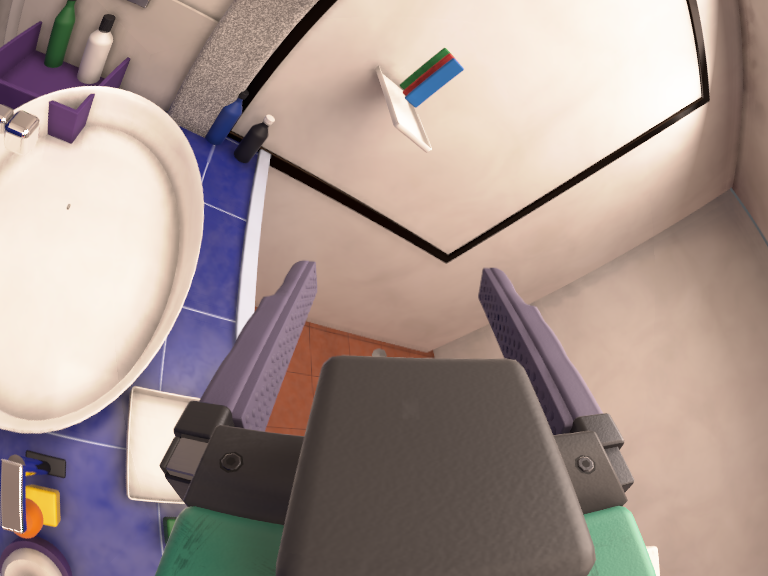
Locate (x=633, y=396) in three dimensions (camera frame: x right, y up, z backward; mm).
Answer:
(1495, -650, -1623)

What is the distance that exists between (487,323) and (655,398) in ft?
4.23

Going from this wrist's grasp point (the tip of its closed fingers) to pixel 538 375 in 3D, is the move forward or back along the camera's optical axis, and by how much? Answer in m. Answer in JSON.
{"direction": "back", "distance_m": 0.073}

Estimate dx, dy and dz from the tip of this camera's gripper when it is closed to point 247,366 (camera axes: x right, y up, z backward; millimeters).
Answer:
(-47, -27, 76)

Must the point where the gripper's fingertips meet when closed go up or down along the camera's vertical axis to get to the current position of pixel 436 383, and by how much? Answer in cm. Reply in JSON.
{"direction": "down", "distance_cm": 1.7}

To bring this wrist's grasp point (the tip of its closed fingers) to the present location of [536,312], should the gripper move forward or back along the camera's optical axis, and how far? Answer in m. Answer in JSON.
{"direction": "back", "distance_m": 0.043}

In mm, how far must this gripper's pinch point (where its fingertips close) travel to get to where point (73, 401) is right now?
533

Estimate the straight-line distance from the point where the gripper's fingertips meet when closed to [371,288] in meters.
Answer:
1.59

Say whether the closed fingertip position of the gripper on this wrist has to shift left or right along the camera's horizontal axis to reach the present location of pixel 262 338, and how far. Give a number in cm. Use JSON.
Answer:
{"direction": "left", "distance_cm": 4.6}

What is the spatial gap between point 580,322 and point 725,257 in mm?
1103

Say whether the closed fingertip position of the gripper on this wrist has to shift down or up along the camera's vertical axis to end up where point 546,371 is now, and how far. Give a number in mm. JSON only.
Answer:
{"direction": "down", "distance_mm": 30}

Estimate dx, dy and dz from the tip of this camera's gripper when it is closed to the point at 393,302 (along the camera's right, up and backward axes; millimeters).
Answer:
(45, -85, -1753)

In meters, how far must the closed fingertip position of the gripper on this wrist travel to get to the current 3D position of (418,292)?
1.71

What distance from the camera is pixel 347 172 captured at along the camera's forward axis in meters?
1.10

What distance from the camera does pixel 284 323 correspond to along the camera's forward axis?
11.5cm

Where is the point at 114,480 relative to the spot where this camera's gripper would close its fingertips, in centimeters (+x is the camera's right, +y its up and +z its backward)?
(-41.8, -29.7, -18.5)

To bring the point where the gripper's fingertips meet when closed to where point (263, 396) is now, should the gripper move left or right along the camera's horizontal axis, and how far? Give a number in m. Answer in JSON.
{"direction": "left", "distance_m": 0.042}

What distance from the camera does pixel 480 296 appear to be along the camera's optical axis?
16.6 cm

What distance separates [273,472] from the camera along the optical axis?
5.3 cm

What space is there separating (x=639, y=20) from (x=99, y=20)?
1490mm
